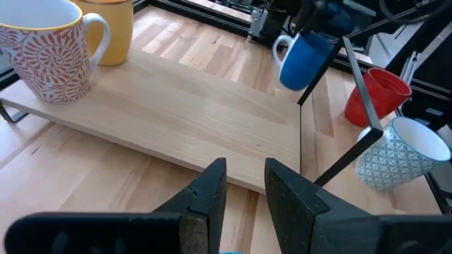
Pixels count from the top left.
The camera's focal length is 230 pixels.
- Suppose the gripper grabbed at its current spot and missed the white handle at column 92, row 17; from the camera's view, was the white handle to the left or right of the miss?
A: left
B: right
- A: left
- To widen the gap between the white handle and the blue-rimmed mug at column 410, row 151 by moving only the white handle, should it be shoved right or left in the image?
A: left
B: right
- A: left
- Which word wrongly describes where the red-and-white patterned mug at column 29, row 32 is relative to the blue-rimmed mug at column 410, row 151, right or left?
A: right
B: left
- A: right
